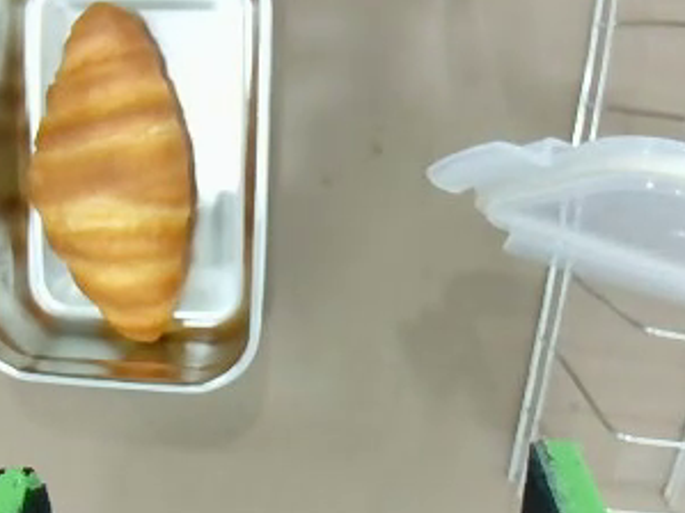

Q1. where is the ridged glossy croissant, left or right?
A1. left

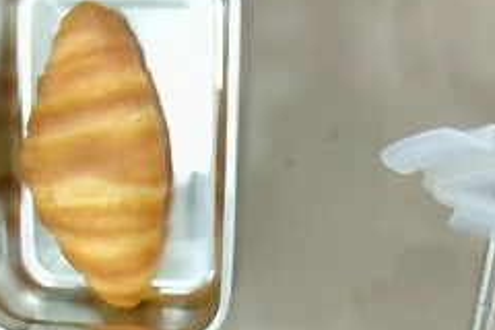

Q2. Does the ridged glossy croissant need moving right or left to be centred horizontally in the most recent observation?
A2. right

